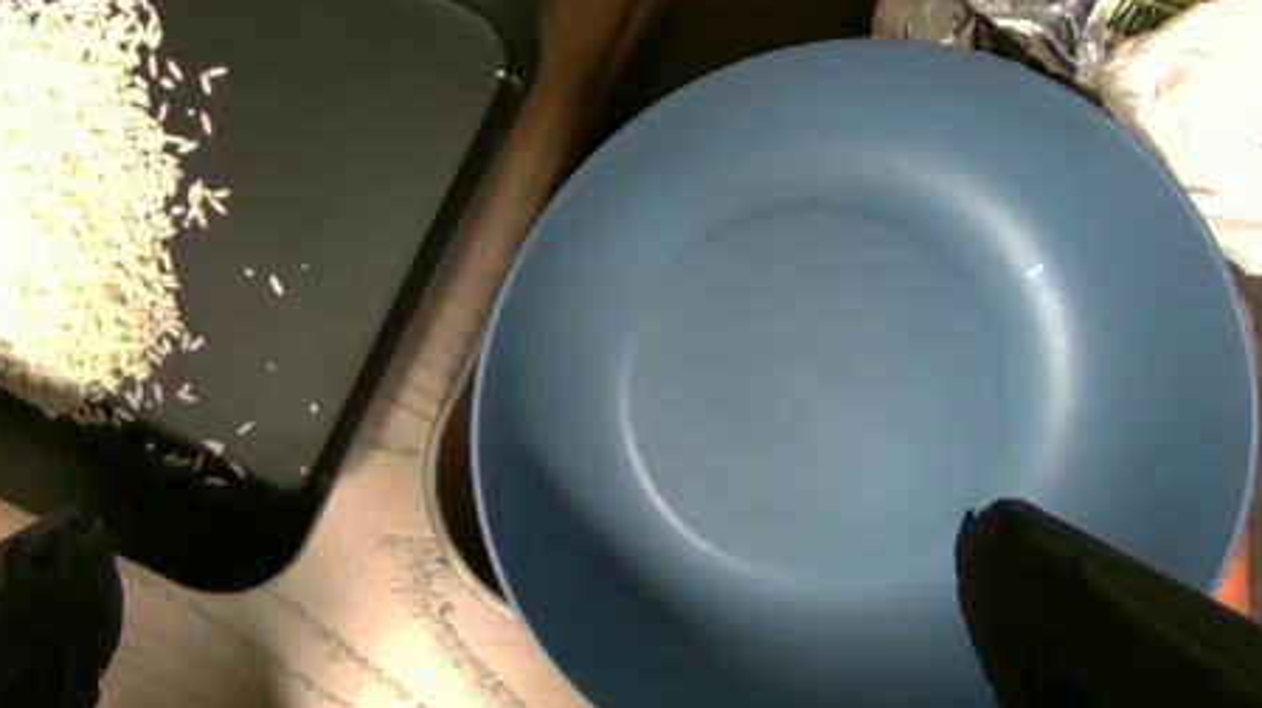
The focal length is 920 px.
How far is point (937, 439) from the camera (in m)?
0.280
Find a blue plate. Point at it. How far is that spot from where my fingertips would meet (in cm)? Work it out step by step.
Where the fingertips would meet: at (525, 556), depth ≈ 9.5 cm
Blue plate: at (872, 313), depth ≈ 27.7 cm
Forward = object depth - fingertip depth = 27.7 - 9.5 = 18.2 cm
Right of the fingertips ≈ 10.3 cm
Down from the fingertips ≈ -0.9 cm
Total distance = √(forward² + right² + down²) = √(18.2² + 10.3² + (-0.9)²) = 20.9 cm
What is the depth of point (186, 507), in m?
0.280
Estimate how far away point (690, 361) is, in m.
0.277
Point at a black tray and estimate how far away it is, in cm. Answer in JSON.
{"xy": [366, 23], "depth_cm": 27.3}
